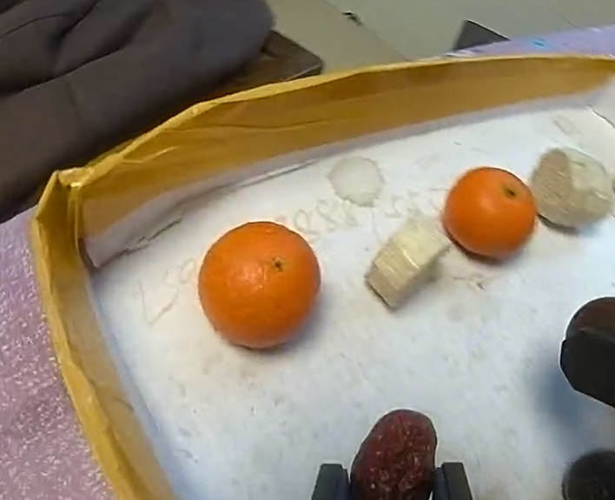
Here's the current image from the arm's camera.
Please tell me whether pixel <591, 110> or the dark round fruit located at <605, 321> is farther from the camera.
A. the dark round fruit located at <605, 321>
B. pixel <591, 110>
B
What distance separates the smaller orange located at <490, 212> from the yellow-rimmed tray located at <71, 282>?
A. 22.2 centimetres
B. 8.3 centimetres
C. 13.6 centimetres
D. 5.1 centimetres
C
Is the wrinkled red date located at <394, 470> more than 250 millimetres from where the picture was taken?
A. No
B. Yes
A
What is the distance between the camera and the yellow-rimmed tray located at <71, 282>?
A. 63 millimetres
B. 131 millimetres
B
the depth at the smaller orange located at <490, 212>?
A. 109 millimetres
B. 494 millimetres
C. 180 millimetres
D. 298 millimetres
C
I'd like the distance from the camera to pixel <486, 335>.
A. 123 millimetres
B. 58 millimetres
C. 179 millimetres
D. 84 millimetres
C
